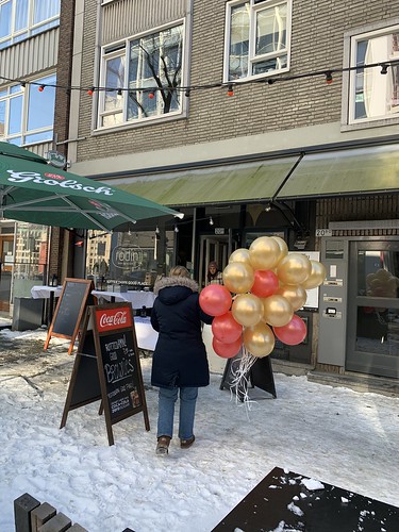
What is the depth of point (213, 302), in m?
3.199
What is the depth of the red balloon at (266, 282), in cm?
320.1
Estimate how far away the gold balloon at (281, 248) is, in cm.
330.7
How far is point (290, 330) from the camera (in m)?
3.316
